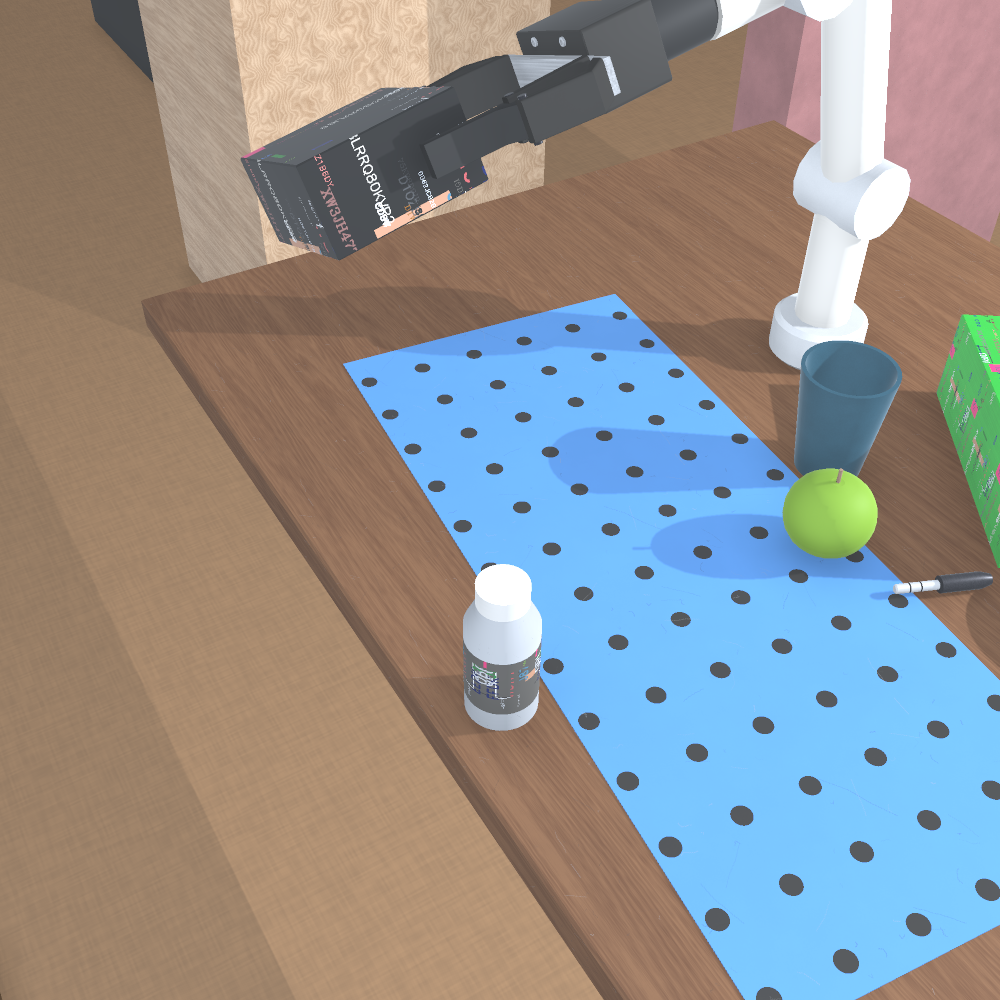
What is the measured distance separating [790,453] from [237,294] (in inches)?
19.01

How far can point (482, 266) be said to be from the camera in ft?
3.42

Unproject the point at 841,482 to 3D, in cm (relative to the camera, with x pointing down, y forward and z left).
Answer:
(-1.1, 74.7, -21.7)

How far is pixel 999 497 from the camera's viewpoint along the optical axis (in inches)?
30.39

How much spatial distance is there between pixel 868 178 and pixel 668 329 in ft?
0.69

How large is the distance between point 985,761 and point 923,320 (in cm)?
45.1

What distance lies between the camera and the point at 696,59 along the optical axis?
3438 mm

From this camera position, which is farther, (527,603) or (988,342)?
(988,342)

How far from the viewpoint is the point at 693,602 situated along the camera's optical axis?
744 mm

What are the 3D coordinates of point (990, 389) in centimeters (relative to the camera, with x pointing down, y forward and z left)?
(-7.5, 79.7, -33.3)

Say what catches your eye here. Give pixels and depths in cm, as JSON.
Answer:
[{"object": "bottle", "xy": [502, 650], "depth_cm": 62.3}, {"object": "plug", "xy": [948, 583], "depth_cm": 74.4}]

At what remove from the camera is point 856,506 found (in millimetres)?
738

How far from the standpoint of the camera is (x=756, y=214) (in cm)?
111.6

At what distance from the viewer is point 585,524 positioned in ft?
2.61

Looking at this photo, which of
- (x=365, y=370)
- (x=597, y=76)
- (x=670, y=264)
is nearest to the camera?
(x=597, y=76)

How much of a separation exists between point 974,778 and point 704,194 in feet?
2.21

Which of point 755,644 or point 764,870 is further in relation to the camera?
point 755,644

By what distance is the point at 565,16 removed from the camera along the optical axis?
64.0 centimetres
